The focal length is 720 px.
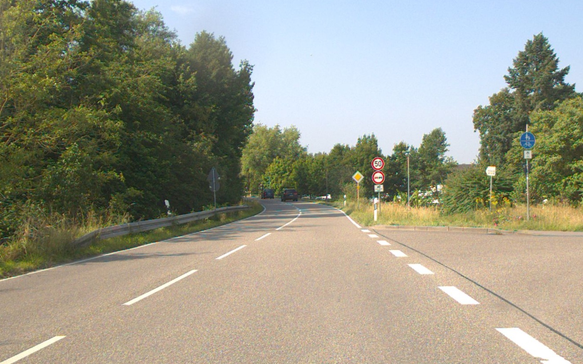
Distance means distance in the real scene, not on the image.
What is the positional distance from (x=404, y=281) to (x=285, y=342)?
4.23m

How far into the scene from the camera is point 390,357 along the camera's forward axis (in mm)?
6176

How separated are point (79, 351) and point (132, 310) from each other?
2.35 metres

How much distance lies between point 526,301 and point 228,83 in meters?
62.7

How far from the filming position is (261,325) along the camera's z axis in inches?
306

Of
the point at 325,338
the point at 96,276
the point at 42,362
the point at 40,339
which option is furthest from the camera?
the point at 96,276

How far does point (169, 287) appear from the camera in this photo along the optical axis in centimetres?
1105

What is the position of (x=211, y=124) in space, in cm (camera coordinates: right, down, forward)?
(-713, -488, 6495)

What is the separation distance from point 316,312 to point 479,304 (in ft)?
6.49

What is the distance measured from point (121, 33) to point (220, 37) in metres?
20.6

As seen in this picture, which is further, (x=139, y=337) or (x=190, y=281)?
(x=190, y=281)

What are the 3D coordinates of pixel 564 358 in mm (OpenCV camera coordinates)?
(2281, 1409, 5874)

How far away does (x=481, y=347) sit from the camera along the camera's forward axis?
20.7 feet

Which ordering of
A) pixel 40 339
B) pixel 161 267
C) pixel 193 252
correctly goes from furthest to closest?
pixel 193 252, pixel 161 267, pixel 40 339

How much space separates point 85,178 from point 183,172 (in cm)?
3299

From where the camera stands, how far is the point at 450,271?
38.7 feet

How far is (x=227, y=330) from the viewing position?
7.46m

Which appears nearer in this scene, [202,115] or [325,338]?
[325,338]

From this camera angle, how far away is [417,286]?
1016cm

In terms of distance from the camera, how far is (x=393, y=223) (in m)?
24.5

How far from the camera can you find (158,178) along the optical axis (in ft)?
147

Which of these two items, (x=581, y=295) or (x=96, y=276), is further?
(x=96, y=276)

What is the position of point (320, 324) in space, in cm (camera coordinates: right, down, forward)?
(31, 145, 763)
